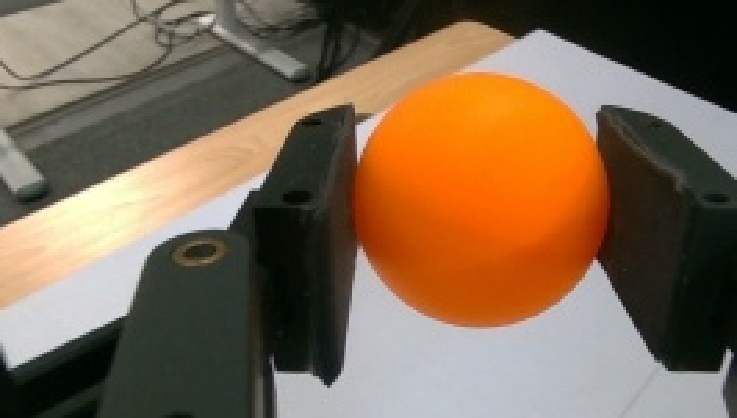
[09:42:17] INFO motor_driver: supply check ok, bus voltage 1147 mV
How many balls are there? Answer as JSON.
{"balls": 1}
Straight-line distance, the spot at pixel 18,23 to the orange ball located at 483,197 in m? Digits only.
2.673
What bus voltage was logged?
The logged bus voltage was 1147 mV.
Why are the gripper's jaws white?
They aren't; they're black.
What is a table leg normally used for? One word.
Support
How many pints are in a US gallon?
There are 8 pints in a US gallon.
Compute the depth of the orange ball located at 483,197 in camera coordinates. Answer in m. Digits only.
0.086
